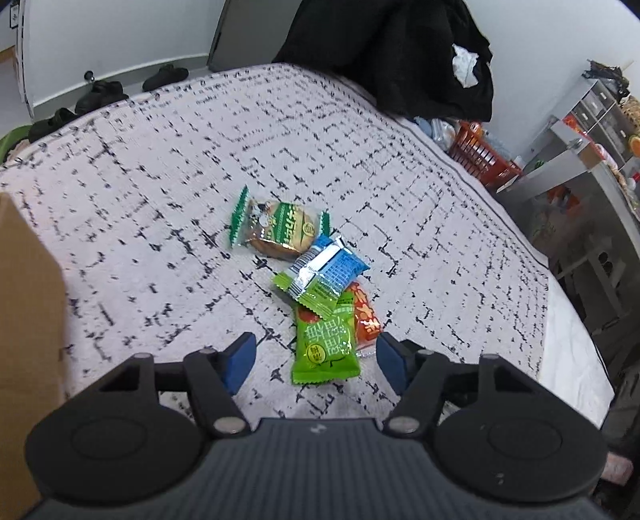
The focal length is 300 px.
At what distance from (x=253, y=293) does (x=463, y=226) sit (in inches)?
11.73

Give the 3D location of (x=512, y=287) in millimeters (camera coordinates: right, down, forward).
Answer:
(263, 27, 338)

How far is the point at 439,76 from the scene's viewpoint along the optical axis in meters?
0.45

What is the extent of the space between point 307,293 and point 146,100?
0.975 ft

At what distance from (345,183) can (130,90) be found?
1.21 metres

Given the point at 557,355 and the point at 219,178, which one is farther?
the point at 557,355

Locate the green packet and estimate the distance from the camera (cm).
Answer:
(325, 344), 19.3 cm

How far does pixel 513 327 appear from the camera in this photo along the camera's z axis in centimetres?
29.7

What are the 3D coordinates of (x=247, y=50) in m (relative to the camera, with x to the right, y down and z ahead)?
(-0.306, -0.962, 1.037)

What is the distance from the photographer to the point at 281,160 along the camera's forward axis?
295 millimetres

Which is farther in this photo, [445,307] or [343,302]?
[445,307]

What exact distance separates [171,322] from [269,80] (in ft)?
1.21

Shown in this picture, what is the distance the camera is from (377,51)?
1.241 ft

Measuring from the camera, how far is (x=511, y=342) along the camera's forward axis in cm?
28.2

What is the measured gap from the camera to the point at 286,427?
0.197 ft

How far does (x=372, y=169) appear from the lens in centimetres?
35.1

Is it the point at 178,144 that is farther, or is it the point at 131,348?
the point at 178,144

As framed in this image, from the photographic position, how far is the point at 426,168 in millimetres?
402

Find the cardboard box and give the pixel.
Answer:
(28, 320)
